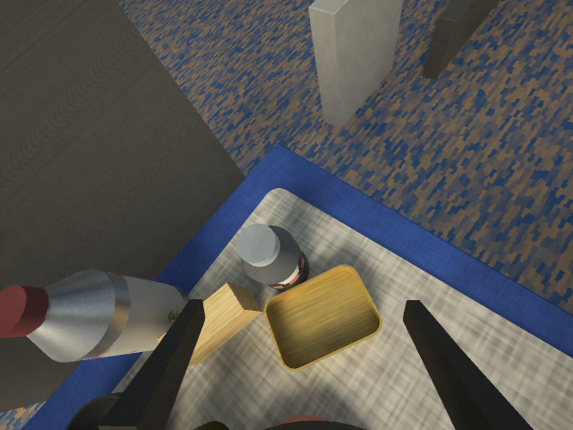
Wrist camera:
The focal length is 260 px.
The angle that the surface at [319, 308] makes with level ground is 0°.
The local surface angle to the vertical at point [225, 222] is 90°.
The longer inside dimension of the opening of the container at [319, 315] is 9.2 centimetres.
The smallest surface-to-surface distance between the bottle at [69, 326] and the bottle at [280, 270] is 9.0 centimetres.
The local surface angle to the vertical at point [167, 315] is 0°.
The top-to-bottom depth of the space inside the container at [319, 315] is 2.1 centimetres.
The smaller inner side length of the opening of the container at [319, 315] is 6.1 centimetres.
